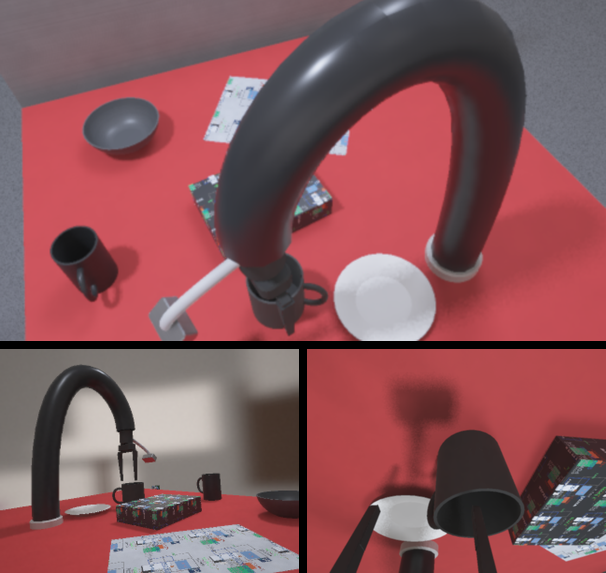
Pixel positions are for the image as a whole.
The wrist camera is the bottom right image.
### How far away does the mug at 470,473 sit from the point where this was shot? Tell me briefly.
13.9 cm from the camera.

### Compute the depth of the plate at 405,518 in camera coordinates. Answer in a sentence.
I'd estimate 30.7 cm.

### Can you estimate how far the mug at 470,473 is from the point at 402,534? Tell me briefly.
Somewhere around 26.4 cm.

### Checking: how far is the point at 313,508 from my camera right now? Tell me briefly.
Approximately 27.9 cm.

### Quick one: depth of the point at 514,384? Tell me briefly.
Estimated at 16.2 cm.

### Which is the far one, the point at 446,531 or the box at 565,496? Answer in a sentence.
The farther one is the box at 565,496.

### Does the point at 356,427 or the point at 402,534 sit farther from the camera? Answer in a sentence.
It would be the point at 402,534.

